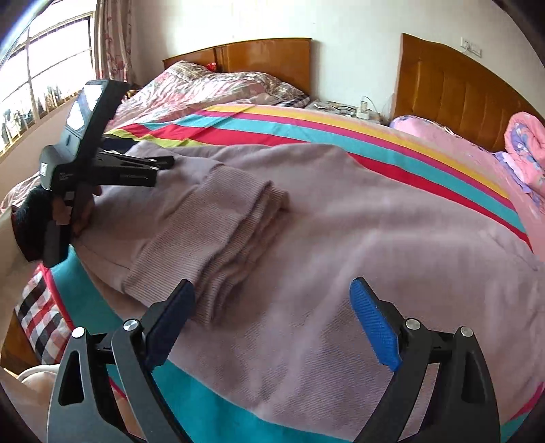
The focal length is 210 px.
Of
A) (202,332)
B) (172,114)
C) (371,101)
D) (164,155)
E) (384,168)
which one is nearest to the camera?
(202,332)

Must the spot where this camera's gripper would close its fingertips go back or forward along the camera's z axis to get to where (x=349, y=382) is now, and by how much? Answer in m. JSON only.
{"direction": "back", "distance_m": 0.034}

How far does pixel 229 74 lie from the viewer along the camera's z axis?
1206 millimetres

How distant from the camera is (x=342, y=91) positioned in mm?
1197

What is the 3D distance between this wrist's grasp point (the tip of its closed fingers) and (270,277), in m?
0.01

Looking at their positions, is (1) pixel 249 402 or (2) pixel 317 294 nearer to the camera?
(1) pixel 249 402

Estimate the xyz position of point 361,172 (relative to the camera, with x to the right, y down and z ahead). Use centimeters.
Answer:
(10.4, -6.3, 22.8)

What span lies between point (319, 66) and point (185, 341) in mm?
1604

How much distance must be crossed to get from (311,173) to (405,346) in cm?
19.8

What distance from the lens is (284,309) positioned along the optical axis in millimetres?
127

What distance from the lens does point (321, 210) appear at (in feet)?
0.60

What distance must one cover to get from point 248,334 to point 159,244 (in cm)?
8.6

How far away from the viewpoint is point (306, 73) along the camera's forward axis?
117.1 centimetres

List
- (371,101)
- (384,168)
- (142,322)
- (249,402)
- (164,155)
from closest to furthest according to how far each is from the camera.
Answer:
1. (142,322)
2. (249,402)
3. (164,155)
4. (384,168)
5. (371,101)

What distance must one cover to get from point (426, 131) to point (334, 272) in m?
1.02

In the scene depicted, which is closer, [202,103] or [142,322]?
[142,322]

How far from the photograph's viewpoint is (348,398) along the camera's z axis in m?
0.09

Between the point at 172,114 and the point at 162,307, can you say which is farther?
the point at 172,114

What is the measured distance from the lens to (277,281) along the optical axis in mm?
141

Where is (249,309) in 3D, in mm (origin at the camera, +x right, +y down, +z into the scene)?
(-16, 55, 128)

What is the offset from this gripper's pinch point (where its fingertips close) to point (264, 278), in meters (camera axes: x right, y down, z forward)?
(-0.008, 0.000, 0.014)

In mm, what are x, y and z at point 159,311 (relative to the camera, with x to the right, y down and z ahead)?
(-49, 37, 75)

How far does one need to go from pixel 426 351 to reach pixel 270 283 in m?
0.11

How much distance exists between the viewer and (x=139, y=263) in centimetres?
12.3

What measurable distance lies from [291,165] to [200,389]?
235 mm

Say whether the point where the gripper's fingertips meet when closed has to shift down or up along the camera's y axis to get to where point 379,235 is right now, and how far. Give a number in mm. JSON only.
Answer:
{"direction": "up", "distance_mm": 28}

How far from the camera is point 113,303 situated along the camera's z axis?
0.13 meters
